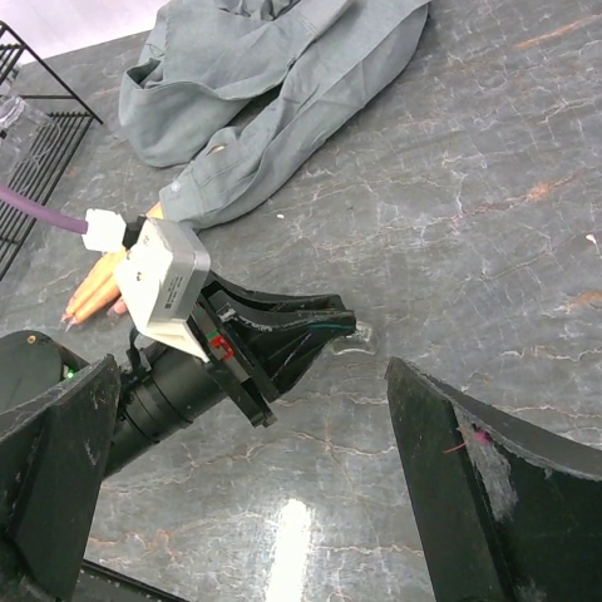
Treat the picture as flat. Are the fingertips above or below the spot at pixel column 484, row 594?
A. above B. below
A
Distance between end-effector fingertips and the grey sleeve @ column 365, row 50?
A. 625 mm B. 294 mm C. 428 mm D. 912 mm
C
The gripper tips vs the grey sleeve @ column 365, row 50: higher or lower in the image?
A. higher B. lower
B
